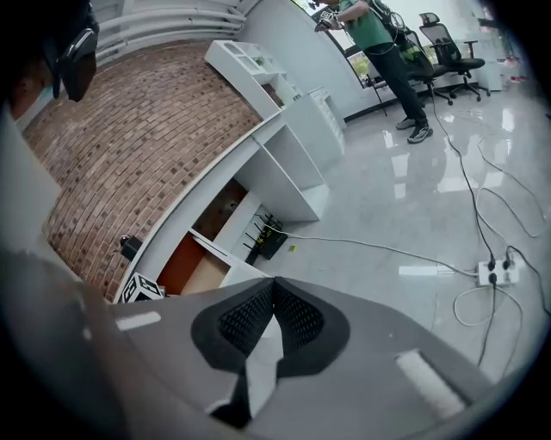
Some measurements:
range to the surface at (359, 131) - 1.40 metres
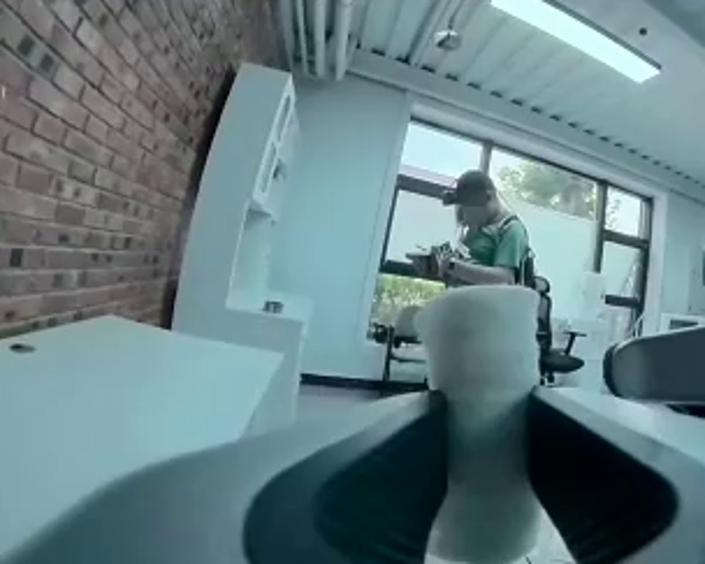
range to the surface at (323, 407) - 2.61 metres
